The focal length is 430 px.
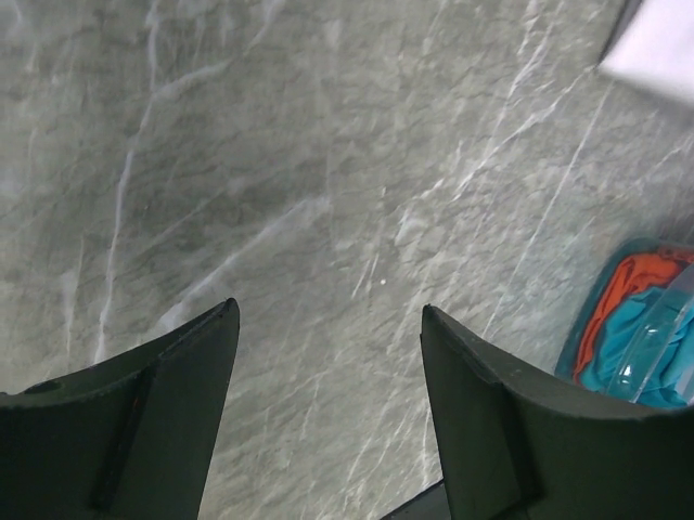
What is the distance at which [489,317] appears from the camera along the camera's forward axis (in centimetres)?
34.7

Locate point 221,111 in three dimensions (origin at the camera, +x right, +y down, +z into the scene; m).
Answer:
(-0.048, -0.059, 0.163)

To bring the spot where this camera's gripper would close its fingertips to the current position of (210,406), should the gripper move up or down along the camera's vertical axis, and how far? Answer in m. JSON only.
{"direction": "down", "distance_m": 0.024}

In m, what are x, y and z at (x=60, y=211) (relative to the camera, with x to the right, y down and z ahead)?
(-0.099, -0.018, 0.146)

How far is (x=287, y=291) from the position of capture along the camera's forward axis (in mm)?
218

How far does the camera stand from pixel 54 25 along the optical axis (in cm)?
12.6

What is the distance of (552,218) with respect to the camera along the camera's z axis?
0.34 m

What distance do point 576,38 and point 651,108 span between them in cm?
15.1

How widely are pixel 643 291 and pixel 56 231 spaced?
0.56 metres

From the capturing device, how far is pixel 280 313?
0.22 meters

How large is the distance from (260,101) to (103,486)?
0.470 feet

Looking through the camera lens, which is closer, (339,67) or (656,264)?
(339,67)

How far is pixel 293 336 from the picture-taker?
232 millimetres

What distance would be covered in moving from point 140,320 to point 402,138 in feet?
0.50

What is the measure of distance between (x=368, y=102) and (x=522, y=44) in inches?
4.38

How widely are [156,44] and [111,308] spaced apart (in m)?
0.10

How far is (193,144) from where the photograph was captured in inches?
6.38

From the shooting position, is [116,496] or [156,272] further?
[156,272]

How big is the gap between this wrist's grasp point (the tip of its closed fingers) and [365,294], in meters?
0.10

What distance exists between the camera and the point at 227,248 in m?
0.19

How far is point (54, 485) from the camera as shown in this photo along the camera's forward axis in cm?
6.1

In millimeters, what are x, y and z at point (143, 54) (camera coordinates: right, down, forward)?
(-68, -70, 141)

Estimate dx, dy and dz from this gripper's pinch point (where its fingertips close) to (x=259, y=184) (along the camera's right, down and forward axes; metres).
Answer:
(-0.031, -0.052, 0.035)

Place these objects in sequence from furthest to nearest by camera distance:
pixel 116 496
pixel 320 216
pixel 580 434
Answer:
pixel 320 216
pixel 116 496
pixel 580 434

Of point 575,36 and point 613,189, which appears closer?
point 575,36

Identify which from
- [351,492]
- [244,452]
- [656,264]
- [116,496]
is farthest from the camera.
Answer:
[656,264]

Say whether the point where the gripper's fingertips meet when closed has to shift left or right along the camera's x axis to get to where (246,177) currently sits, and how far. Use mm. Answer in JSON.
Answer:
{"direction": "left", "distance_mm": 36}
